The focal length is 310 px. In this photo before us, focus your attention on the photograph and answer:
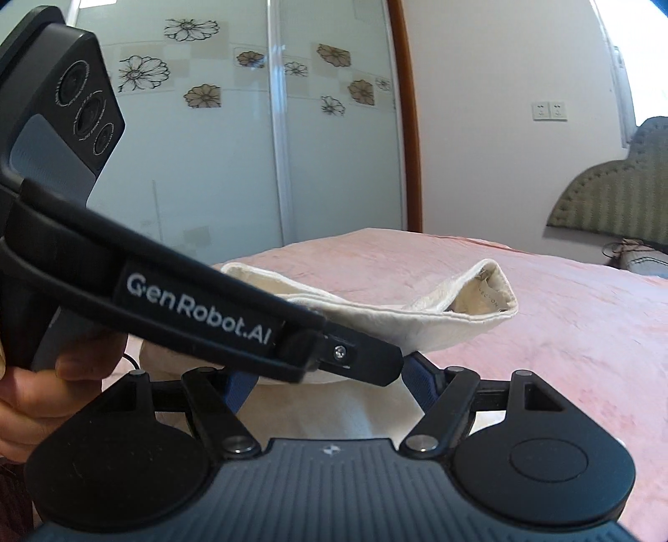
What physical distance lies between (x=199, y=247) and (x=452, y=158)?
130.3 centimetres

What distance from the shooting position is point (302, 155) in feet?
3.818

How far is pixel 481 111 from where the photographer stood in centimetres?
126.1

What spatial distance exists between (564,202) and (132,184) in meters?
1.629

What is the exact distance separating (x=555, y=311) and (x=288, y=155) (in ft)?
3.404

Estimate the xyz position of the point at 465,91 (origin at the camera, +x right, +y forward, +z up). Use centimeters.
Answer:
(68.9, 128.3, 98.9)

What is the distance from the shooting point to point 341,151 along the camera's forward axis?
51.31 inches

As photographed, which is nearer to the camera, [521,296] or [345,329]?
[345,329]

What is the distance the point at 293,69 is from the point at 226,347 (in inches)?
51.89

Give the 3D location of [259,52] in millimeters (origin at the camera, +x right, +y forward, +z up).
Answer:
(-273, 919, 866)

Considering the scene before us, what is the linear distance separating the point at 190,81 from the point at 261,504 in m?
1.117

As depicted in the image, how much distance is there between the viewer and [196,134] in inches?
33.69

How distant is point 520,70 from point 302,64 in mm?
1028

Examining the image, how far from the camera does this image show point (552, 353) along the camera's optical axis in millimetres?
267

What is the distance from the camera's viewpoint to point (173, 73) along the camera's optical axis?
74.3 cm

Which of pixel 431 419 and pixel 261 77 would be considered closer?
pixel 431 419

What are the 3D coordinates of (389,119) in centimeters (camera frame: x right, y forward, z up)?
(30.7, 148.4, 87.3)

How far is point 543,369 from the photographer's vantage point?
248 mm

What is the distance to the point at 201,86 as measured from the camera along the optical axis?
0.818 m

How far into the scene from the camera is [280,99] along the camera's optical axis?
1026mm

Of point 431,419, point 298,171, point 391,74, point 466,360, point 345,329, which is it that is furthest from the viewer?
point 391,74

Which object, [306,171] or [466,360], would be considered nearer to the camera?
[466,360]

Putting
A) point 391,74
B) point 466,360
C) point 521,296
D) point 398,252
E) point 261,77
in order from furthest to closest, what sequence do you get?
point 391,74 > point 261,77 > point 398,252 > point 521,296 > point 466,360
